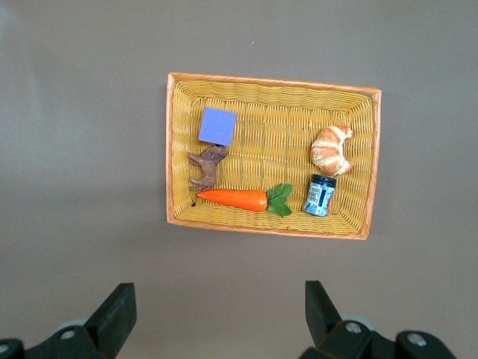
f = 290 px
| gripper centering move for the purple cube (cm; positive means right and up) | -3, 12 |
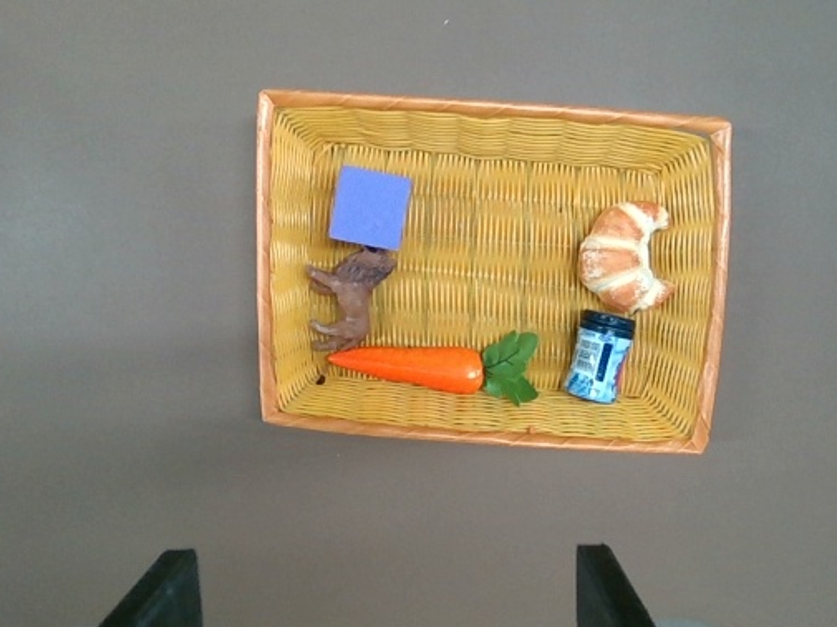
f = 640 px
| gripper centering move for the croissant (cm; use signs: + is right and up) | 17, 7 |
